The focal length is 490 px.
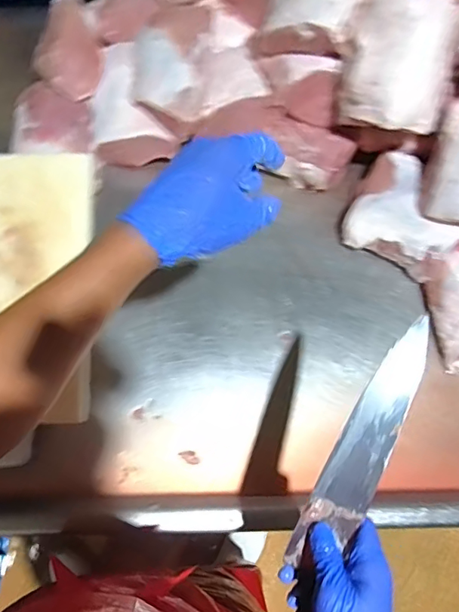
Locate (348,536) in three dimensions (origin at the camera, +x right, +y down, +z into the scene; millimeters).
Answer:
(104, 206, 432)

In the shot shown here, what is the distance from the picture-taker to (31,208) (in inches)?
21.27

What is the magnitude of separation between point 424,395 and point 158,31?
0.64 metres

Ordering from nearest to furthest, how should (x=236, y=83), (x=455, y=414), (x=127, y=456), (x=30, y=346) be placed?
(x=30, y=346), (x=127, y=456), (x=455, y=414), (x=236, y=83)

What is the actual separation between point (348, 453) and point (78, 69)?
0.64 metres

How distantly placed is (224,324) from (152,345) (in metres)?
0.11

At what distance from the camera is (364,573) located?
1.313ft

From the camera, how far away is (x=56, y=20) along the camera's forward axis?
29.53 inches

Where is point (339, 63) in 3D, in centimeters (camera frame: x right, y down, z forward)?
(12.6, -29.2, 72.6)

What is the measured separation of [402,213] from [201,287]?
275 millimetres

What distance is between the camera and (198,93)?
2.458 ft

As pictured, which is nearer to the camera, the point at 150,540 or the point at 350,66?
the point at 350,66

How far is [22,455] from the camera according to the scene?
1.807 feet

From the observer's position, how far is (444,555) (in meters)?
1.42

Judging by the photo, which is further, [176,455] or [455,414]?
[455,414]

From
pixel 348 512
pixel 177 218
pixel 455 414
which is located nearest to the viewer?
pixel 177 218

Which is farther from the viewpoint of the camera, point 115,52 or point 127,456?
point 115,52

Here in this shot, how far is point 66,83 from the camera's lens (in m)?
0.75

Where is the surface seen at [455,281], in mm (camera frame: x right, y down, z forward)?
(286, -21, 726)

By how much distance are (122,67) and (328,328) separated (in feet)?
1.58

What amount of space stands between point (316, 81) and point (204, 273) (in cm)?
28.5

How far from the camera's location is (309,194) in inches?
31.86

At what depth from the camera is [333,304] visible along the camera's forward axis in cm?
73.3
